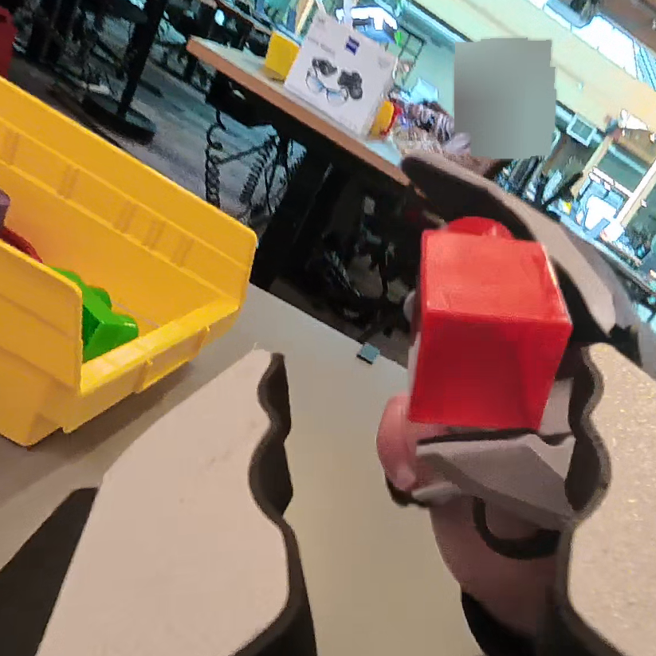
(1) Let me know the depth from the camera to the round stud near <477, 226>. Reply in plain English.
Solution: The round stud near <477, 226> lies at roughly 6.7 inches from the camera.
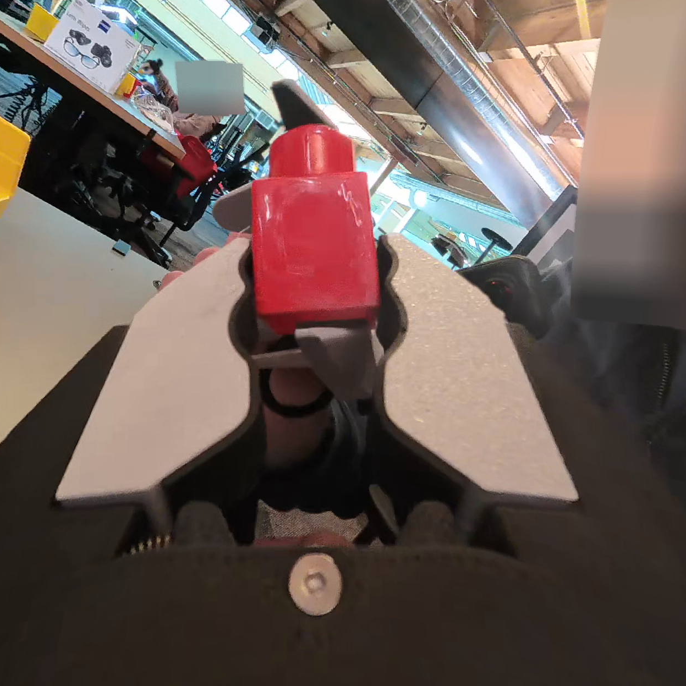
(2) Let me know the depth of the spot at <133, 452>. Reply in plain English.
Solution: The spot at <133, 452> lies at roughly 2.7 inches from the camera.
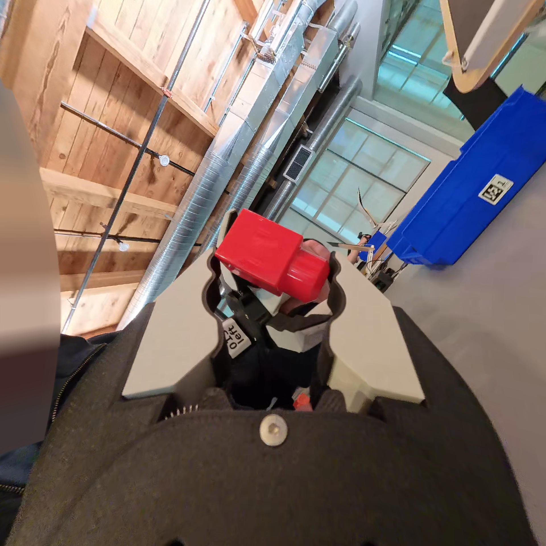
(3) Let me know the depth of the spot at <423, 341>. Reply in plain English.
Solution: The spot at <423, 341> lies at roughly 3.0 inches from the camera.
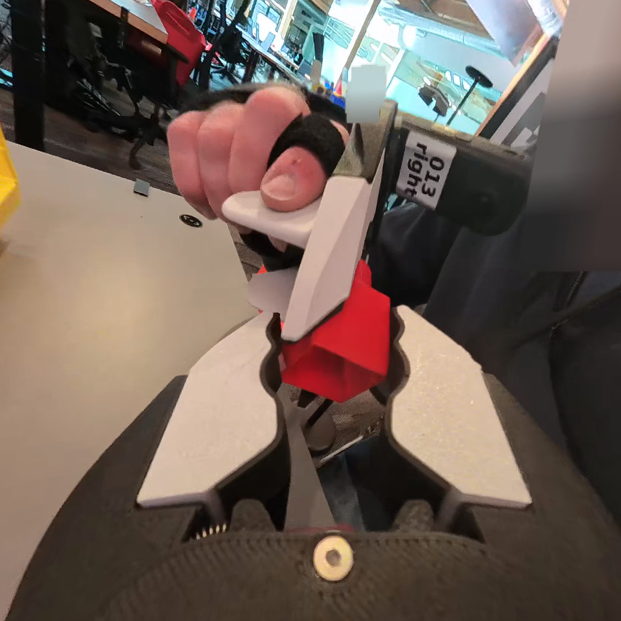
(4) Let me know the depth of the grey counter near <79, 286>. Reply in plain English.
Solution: The grey counter near <79, 286> lies at roughly 13.5 inches from the camera.
